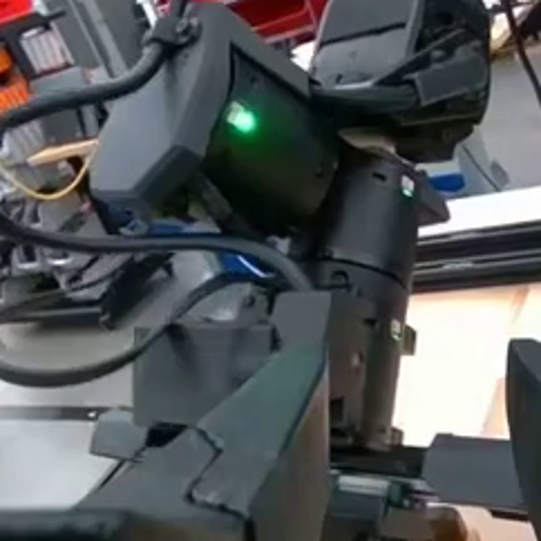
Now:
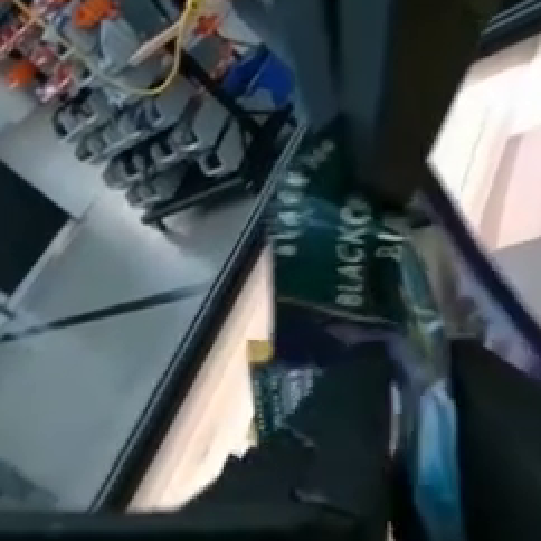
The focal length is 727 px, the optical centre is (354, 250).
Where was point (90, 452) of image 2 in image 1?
out of view
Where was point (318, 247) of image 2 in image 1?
moved
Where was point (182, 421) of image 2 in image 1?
out of view
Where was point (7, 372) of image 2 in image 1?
out of view
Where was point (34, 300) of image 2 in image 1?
out of view
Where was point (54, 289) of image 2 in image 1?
out of view
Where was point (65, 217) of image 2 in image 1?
out of view
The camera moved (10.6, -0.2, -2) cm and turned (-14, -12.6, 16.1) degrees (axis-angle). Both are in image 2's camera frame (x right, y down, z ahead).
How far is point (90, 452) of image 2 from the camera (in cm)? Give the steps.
Match in image 1: out of view, so can't triangulate
Depth by eye: about 261.4 cm
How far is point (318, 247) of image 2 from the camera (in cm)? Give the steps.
Match in image 1: it moved, so can't triangulate
Depth by eye: about 10.9 cm
